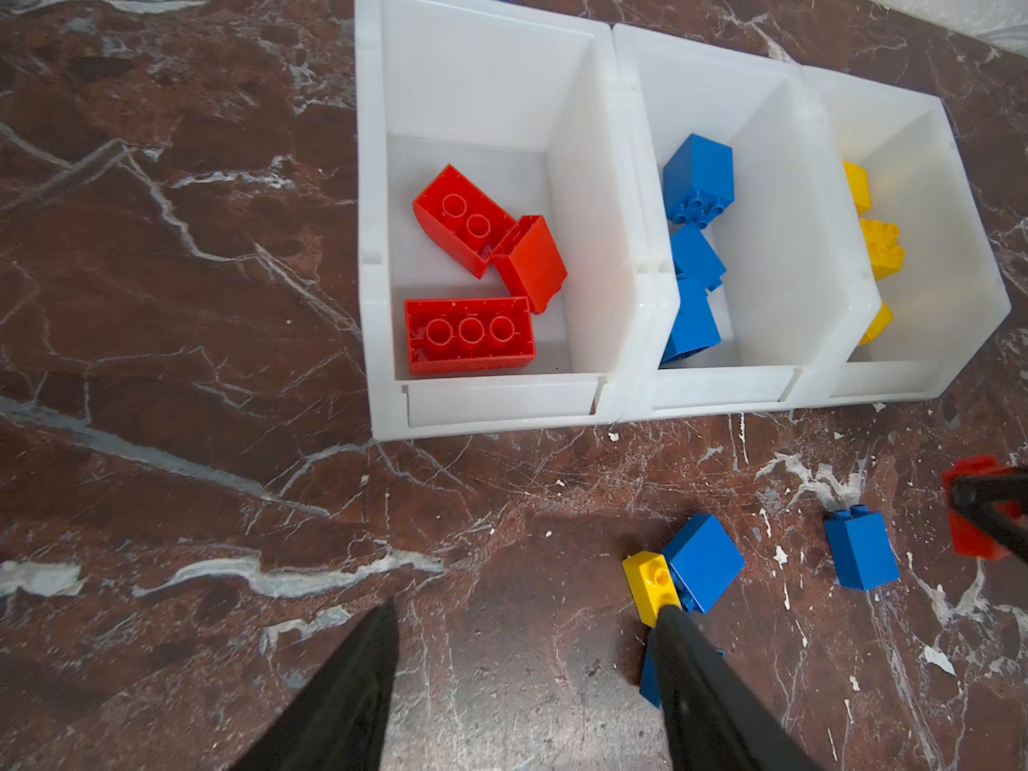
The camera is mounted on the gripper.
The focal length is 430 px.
Operator: To bring the blue brick at 705,560 to the blue lego at 863,555, is the motion to the right or to the left in the image?
Options: left | right
Robot: right
Operator: Is the blue brick at 705,560 narrow enough relative to a 90mm gripper opening?
Options: Yes | No
Robot: Yes
Operator: if the fingers only open to 20mm, is the blue lego at 863,555 narrow enough for them?
Options: No | Yes
Robot: No
Operator: To place the yellow brick at 645,568 at the blue lego at 863,555, which direction across the image would it travel, left or right?
Options: left | right
Robot: right
